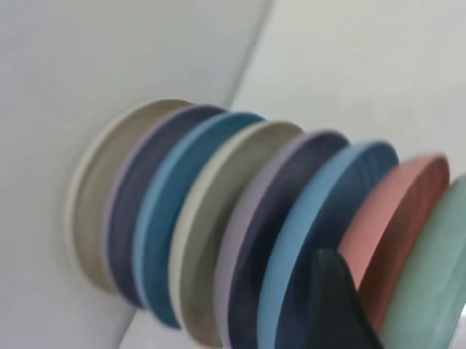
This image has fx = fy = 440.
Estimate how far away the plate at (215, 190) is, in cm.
32.8
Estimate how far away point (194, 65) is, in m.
0.49
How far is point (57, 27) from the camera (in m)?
0.35
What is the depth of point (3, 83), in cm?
32.8
